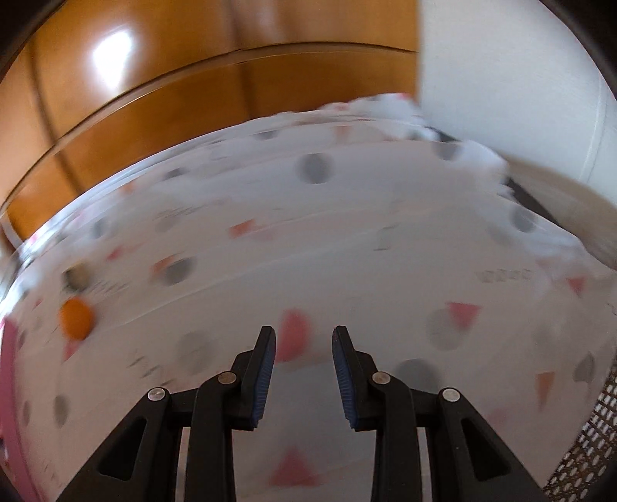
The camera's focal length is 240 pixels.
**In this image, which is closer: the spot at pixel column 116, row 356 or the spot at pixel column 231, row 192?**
The spot at pixel column 116, row 356

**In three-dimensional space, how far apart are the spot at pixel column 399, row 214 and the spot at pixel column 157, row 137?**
40.3 centimeters

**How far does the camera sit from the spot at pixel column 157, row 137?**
31.1 centimeters

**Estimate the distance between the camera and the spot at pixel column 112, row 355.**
13.4 centimeters

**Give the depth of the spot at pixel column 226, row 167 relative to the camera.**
26.6 centimeters

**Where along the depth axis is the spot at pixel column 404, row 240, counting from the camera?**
18.0 centimeters

